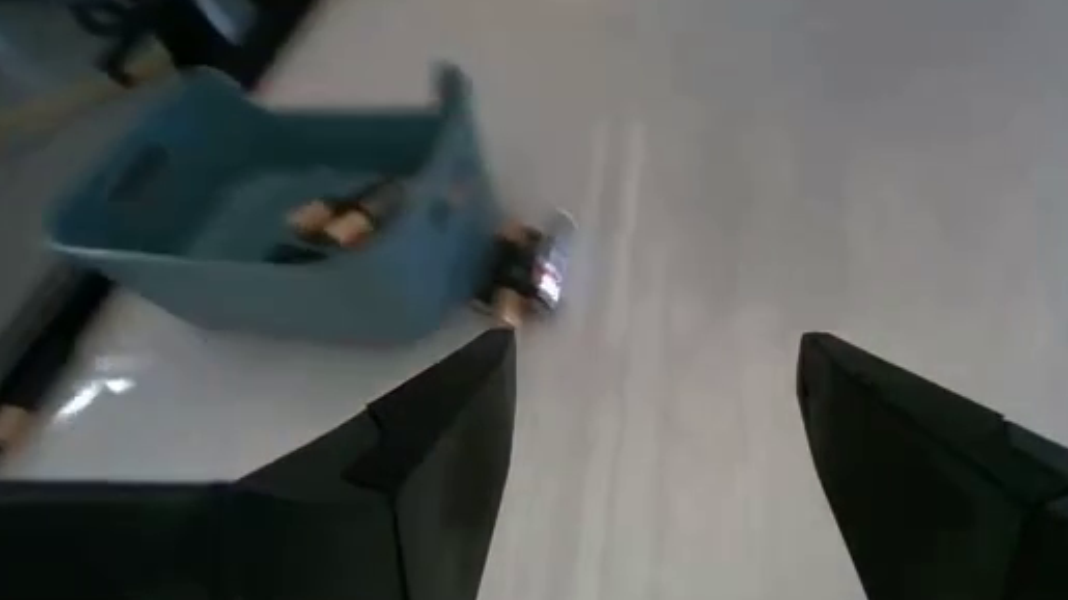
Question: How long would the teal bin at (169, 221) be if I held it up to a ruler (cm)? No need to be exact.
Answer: Roughly 17 cm.

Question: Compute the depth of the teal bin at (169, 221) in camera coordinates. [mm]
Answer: Roughly 302 mm.

